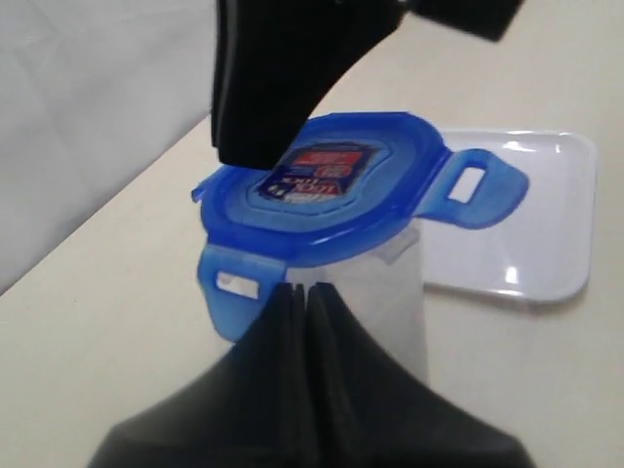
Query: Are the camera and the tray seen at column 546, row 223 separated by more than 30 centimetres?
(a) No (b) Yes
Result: (b) Yes
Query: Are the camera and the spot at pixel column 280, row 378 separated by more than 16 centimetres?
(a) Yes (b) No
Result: (b) No
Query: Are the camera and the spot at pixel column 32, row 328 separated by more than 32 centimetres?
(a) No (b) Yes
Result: (b) Yes
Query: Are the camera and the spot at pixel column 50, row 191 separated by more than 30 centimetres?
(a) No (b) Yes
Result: (b) Yes
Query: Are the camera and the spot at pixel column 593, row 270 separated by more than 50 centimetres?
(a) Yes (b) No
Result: (b) No
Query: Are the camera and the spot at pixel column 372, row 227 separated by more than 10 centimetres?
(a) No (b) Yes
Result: (b) Yes
